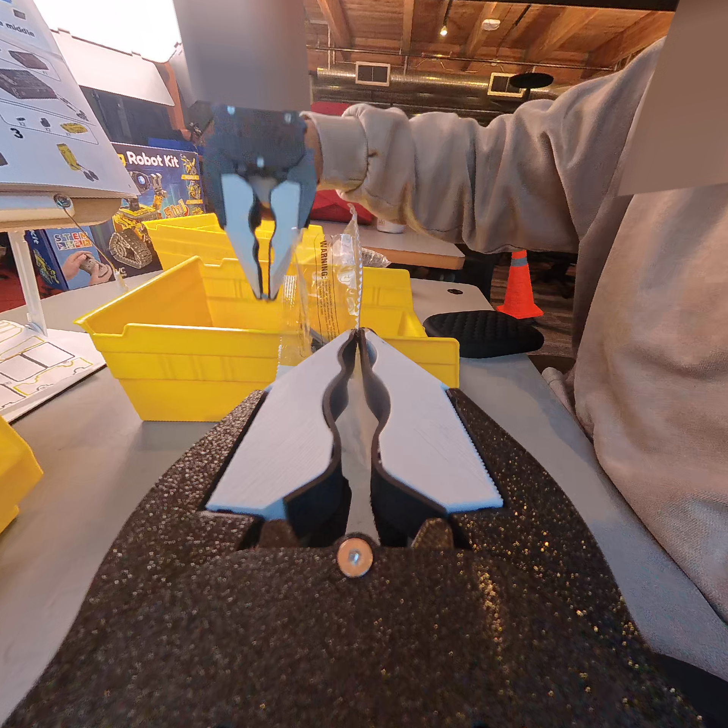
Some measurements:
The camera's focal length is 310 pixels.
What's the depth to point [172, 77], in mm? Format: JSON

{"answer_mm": 600}

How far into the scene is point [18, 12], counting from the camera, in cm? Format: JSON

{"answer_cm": 27.8}

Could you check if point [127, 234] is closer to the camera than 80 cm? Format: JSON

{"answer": true}

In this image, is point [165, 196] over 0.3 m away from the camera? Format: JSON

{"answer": true}

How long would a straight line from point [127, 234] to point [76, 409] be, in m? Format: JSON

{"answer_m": 0.447}

